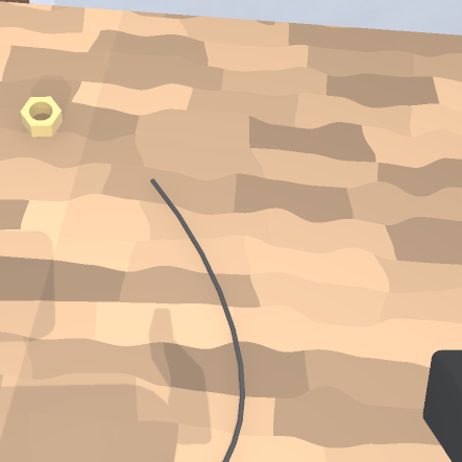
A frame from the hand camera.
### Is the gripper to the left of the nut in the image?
No.

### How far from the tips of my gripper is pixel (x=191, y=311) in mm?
The gap is 309 mm.

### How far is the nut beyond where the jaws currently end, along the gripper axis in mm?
385 mm forward.

